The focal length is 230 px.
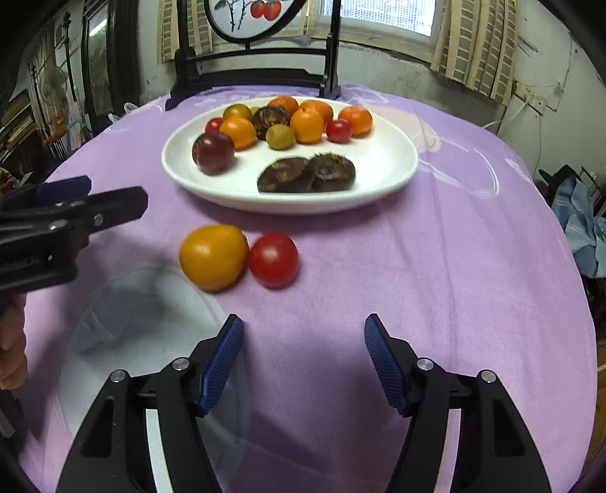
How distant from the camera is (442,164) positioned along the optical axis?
234 mm

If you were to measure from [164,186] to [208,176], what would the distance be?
0.169 ft

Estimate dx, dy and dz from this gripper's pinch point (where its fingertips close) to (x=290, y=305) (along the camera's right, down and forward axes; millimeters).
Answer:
(-9, -10, 3)

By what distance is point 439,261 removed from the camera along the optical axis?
0.154 m

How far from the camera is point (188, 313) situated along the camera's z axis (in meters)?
0.124

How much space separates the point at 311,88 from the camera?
0.385 metres

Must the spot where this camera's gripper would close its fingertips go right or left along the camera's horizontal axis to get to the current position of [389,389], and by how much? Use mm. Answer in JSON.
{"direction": "right", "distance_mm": 32}

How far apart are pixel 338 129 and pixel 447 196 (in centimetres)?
13.6

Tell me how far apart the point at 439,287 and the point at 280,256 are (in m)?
0.110

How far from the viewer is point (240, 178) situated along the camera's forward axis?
7.51 inches

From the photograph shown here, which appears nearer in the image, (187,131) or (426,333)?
(426,333)

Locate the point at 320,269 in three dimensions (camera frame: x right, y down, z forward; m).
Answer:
(0.010, 0.007, 0.147)

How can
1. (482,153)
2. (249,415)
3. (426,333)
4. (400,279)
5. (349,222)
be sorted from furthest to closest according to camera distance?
(482,153)
(349,222)
(400,279)
(426,333)
(249,415)

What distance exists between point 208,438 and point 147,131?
42.5 centimetres

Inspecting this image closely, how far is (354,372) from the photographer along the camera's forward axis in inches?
4.34

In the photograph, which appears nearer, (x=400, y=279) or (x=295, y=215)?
(x=400, y=279)

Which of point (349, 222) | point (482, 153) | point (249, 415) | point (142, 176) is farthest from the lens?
point (482, 153)

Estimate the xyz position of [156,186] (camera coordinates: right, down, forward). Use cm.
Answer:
(-15.0, -7.3, 19.3)

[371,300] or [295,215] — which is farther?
[295,215]

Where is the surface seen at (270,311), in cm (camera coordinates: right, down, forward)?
(-1.9, 3.0, 12.9)

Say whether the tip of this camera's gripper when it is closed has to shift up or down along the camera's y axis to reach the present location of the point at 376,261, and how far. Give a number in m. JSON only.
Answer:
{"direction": "up", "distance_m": 0.034}

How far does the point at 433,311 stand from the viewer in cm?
13.1

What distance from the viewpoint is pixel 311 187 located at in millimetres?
163

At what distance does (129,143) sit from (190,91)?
25.2 cm

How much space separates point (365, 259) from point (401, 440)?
0.380 ft

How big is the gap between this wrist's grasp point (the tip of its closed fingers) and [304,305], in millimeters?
10

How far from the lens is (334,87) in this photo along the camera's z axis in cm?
34.9
